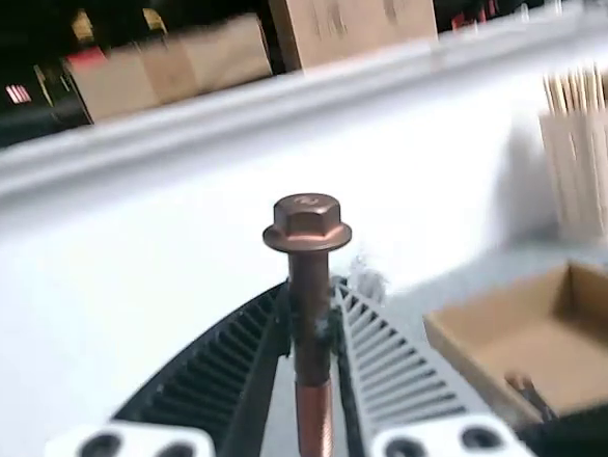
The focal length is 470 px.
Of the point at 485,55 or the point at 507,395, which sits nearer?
the point at 507,395

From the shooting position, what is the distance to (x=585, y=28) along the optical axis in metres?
0.62

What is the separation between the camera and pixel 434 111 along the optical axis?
56.1cm

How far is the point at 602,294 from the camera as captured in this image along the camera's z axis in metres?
0.38

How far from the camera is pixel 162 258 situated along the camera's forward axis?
46.2 cm

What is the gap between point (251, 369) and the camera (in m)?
0.10

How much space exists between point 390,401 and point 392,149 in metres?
0.48

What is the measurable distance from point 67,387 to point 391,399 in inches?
17.61

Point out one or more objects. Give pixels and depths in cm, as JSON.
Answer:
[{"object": "copper bolt", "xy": [307, 306], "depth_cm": 12.1}]

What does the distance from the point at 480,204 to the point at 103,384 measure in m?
0.49

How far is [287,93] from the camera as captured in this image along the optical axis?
45.5 cm

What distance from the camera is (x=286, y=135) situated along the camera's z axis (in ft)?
1.61

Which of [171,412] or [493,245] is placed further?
[493,245]

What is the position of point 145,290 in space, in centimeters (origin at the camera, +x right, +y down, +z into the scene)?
(-15.5, 6.0, 46.1)

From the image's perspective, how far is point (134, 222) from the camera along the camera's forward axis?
448mm

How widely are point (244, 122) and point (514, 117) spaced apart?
0.37 metres

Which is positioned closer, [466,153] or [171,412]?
[171,412]

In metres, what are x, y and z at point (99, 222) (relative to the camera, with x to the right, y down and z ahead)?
(-0.189, -0.005, 0.436)
